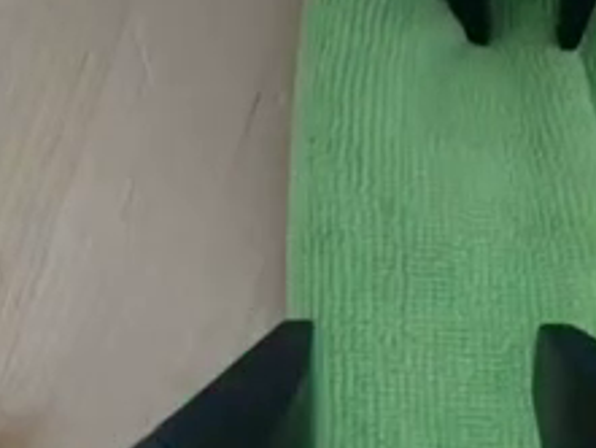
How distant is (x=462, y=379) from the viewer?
0.577 feet

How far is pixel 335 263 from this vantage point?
7.12 inches

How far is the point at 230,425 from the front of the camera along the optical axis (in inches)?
3.12

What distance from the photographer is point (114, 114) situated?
8.22 inches

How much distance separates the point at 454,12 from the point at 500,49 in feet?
0.047

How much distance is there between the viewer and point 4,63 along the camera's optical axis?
0.211m

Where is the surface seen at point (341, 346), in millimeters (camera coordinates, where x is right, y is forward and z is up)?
(9, 175, -24)

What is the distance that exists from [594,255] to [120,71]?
118 millimetres

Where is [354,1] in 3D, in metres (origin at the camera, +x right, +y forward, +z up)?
(0.013, 0.199, 0.050)

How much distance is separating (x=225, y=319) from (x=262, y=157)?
4.0 centimetres

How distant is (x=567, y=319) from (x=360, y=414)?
0.050 meters

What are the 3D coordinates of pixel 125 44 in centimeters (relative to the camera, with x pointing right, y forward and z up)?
(-4.2, 21.6, 4.3)

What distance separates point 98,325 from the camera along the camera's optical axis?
191 mm

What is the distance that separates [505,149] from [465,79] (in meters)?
0.020

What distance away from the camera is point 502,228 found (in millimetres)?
190

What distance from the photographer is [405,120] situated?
194mm

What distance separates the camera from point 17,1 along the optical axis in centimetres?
21.8

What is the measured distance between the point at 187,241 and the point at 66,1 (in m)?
0.070
